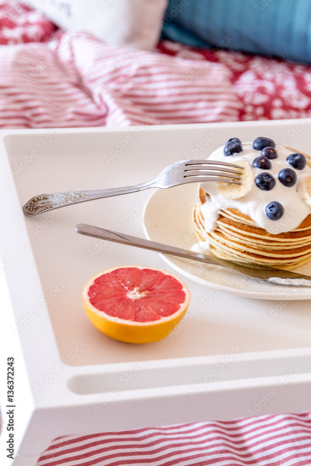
<question>Please determine whether the halved grapefruit is closer to the camera than the fork handle.</question>
<answer>Yes</answer>
<question>Tell me the distance between the halved grapefruit at <135, 303> and the banana slice at <238, 188>. Reply in plain English.</question>
<answer>The distance from the halved grapefruit at <135, 303> to the banana slice at <238, 188> is 137 mm.</answer>
<question>Let me know the depth of the spot at pixel <249, 343>. Reply in plain English.</question>
<answer>The spot at pixel <249, 343> lies at roughly 566 mm from the camera.</answer>
